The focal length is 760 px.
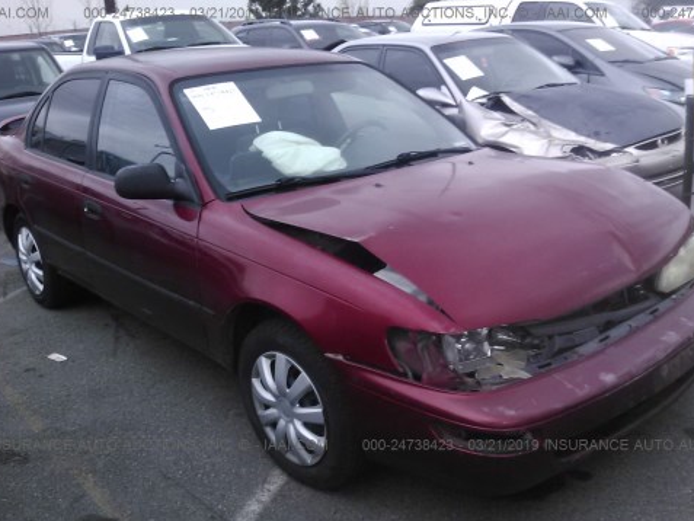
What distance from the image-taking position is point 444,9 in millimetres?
13328

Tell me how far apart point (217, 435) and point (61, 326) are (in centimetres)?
196

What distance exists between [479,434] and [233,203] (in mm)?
1475

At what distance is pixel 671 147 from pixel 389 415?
13.6ft

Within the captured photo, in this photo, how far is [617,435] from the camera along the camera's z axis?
2.66 meters

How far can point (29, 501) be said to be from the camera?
313 centimetres

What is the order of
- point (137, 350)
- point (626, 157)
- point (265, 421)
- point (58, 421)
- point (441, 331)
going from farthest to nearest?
1. point (626, 157)
2. point (137, 350)
3. point (58, 421)
4. point (265, 421)
5. point (441, 331)

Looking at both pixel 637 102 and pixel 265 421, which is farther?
pixel 637 102

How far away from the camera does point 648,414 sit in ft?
9.04

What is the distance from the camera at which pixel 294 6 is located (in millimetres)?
26300

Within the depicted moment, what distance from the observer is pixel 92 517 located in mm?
3003

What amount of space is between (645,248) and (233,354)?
175cm

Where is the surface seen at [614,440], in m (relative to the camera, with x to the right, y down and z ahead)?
(0.94, 0.63, 2.67)

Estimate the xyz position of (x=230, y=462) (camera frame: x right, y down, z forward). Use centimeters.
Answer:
(-51, 88, 331)

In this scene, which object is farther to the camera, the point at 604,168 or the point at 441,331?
the point at 604,168

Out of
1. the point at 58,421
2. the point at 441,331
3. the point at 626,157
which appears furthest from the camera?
the point at 626,157

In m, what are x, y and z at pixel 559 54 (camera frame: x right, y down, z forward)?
(2.36, -2.29, 8.49)

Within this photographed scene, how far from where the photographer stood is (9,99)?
26.5 ft

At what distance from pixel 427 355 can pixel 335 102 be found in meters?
1.84

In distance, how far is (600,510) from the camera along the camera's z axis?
280 centimetres

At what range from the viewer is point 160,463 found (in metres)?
3.34

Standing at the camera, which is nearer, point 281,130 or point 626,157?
point 281,130

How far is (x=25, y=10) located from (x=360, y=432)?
2104 inches
